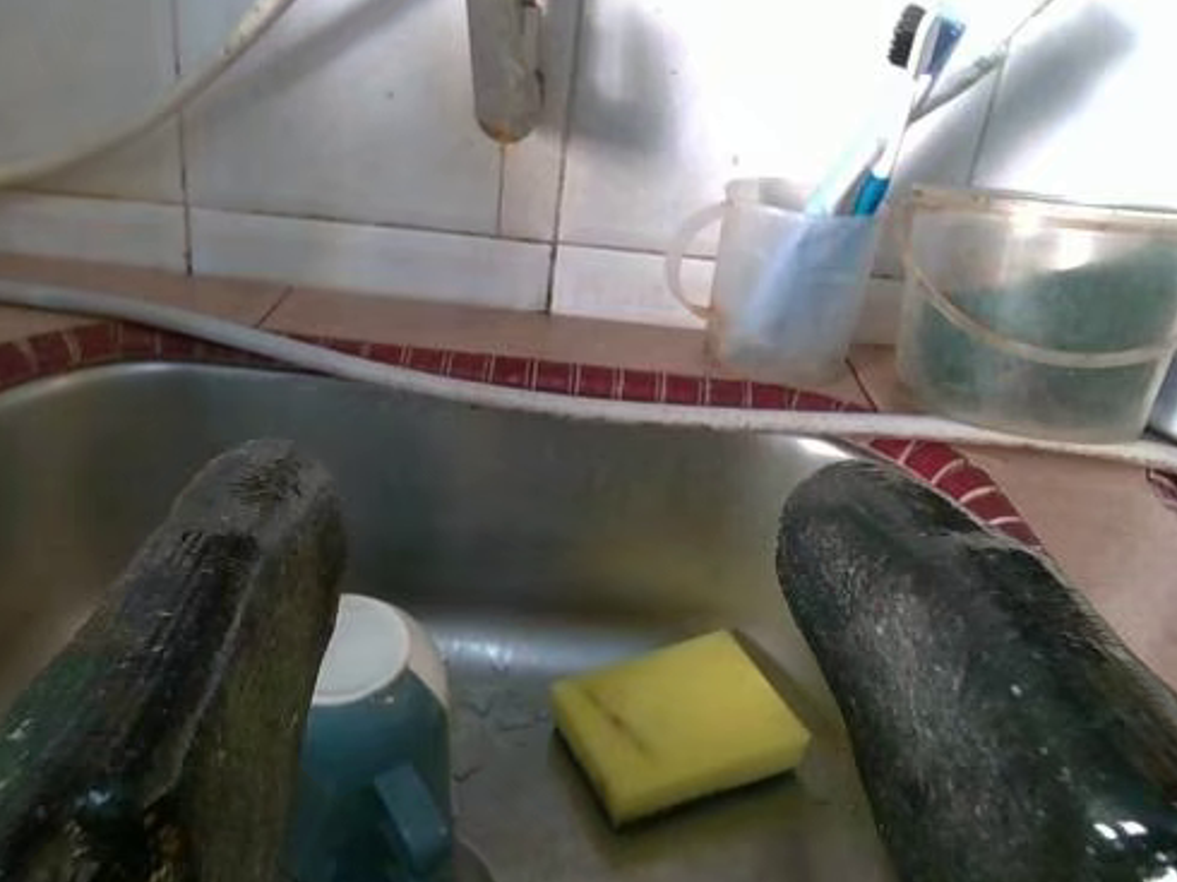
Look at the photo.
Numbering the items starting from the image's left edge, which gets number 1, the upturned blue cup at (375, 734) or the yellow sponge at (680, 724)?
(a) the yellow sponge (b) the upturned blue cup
b
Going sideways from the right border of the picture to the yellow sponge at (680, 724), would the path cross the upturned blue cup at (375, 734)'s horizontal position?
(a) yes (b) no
b
